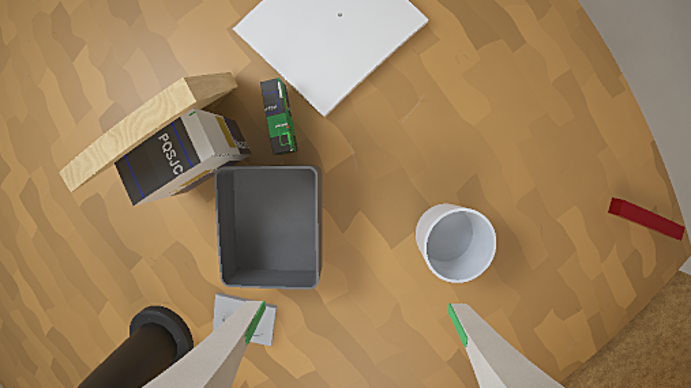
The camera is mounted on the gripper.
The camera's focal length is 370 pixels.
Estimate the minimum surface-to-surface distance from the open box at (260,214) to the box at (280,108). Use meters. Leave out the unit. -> 0.01
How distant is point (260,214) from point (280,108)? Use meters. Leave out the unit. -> 0.12
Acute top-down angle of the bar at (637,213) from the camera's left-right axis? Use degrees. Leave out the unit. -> 15
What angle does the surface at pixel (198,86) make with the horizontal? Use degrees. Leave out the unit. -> 90
